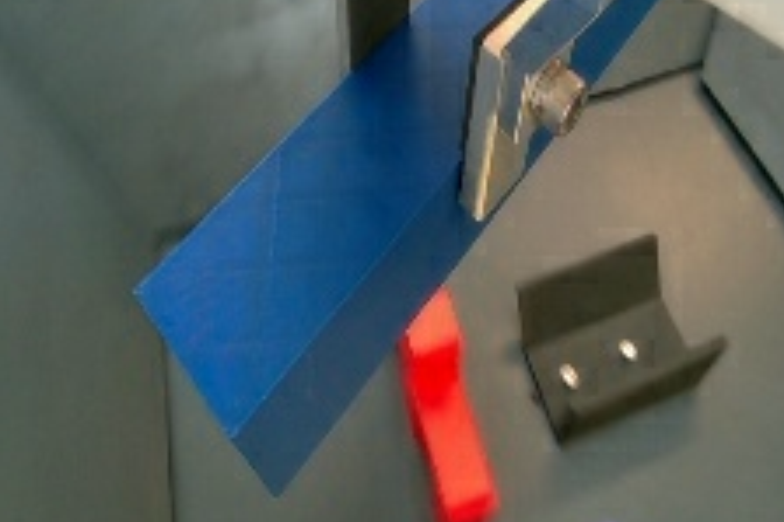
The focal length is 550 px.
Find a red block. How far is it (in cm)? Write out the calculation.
Position in the image: (467, 495)
Opposite edges: (415, 424), (470, 412)
Span in the image = √((470 − 415)² + (424 − 412)²) = 56 px
Real span ≈ 3.4 cm
Depth = focal length × real span / span in the image = 550 × 3.4 / 56 = 33.4 cm
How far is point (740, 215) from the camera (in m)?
0.486
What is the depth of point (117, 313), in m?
0.419
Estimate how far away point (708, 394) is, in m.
0.412
